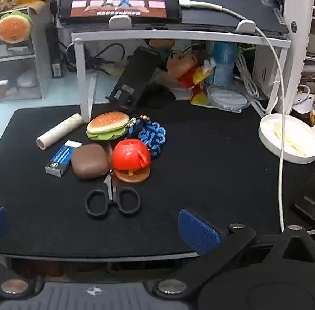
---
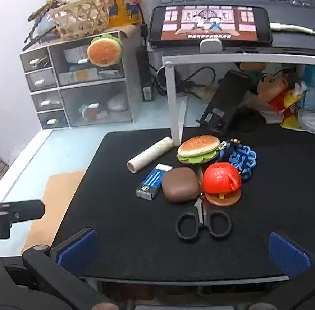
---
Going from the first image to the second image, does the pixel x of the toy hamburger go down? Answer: no
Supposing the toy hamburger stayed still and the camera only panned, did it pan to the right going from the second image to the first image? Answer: yes
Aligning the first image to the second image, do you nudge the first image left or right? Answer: right
